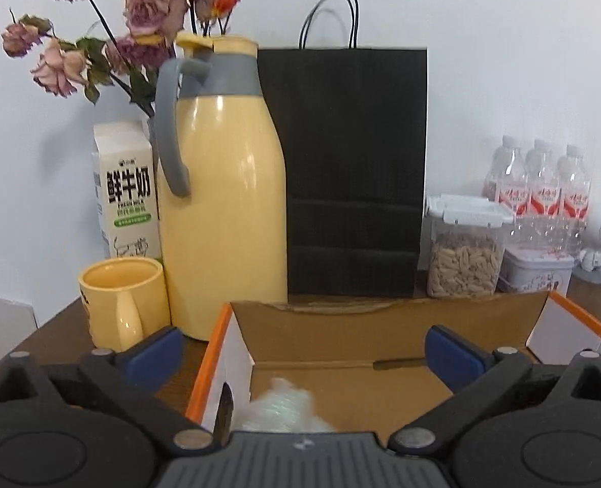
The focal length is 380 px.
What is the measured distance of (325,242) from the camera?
0.494 m

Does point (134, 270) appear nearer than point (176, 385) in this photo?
No

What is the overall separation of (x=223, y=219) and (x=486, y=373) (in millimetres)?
299

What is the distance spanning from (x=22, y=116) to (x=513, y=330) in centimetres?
91.5

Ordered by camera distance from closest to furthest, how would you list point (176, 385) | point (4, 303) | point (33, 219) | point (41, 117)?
point (176, 385), point (41, 117), point (33, 219), point (4, 303)

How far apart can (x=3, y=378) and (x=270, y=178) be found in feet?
1.057

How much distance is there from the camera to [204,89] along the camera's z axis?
0.333m

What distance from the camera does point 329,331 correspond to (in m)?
0.332

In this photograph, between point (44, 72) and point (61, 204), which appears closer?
point (44, 72)

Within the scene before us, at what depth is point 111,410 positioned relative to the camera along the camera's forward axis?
0.072 m

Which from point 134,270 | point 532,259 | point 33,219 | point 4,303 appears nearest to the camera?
point 134,270

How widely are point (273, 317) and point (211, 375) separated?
107 millimetres

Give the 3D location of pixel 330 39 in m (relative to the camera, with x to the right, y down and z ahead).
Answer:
(0.045, -0.308, 0.512)

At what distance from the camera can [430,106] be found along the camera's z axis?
53.1cm

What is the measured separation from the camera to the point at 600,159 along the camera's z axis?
51.0 cm

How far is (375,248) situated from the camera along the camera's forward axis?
0.486 metres

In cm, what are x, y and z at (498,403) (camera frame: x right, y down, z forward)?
(4.4, 3.6, 7.1)

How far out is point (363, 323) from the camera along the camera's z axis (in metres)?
0.331

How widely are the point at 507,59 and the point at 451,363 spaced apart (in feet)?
1.887

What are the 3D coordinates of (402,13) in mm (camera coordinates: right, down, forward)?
(156, -354, 491)

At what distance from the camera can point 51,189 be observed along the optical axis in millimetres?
641

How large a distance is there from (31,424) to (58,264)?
788 mm

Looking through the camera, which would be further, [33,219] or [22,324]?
[22,324]
